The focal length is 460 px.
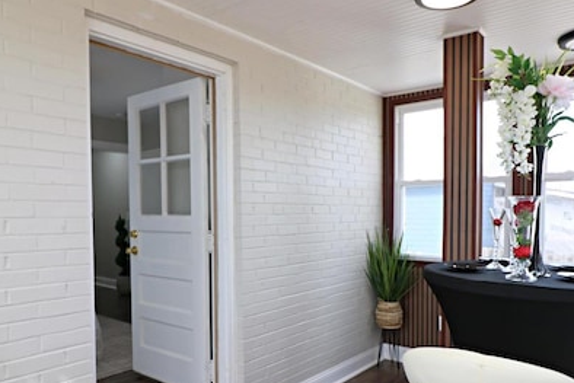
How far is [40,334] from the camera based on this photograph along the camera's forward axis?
2008 mm

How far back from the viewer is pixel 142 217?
11.7ft

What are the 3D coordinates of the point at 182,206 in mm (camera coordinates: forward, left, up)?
(3292, 741, -113)

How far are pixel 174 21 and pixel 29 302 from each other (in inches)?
65.4

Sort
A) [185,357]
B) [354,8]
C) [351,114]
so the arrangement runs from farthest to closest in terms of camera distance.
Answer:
1. [351,114]
2. [185,357]
3. [354,8]

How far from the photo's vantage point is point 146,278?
353 centimetres

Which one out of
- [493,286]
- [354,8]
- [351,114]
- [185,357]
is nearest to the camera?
[493,286]

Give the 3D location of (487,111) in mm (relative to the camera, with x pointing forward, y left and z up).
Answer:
(3963, -1706, 669)

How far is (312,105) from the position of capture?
3631 millimetres

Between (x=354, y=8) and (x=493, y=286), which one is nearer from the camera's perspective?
(x=493, y=286)

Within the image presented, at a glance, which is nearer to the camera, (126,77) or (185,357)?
(185,357)

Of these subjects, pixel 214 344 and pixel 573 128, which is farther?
pixel 573 128

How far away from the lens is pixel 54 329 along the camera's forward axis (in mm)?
2059

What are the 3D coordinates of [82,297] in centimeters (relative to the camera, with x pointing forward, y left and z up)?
(217, 98, -51)

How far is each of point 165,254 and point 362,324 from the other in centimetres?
190

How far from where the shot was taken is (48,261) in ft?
6.80

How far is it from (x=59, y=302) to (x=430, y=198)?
3273mm

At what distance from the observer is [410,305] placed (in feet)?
13.9

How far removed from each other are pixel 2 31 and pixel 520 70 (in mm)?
2193

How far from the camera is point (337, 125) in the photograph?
12.8 feet

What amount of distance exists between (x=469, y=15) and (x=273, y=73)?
1.29m

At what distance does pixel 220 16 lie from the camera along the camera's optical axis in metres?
2.81

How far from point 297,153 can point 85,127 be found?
1602 millimetres
